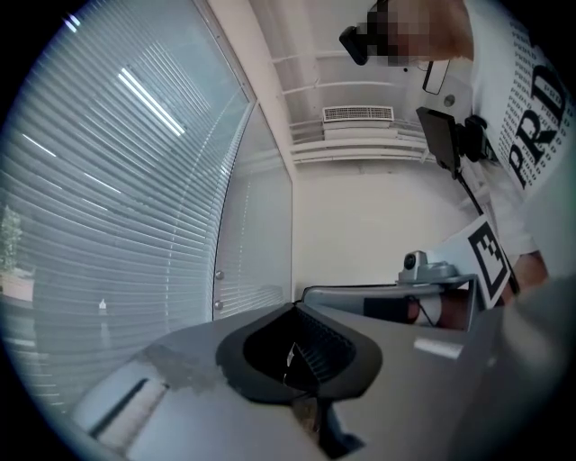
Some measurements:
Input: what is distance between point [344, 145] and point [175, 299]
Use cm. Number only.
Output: 199.6
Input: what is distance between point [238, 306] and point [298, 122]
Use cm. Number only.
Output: 214.5
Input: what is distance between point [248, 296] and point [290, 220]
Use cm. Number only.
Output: 109.2
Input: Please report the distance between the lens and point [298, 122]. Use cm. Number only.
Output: 158.8
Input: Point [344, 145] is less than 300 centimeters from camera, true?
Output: Yep
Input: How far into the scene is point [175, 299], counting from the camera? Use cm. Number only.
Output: 27.7
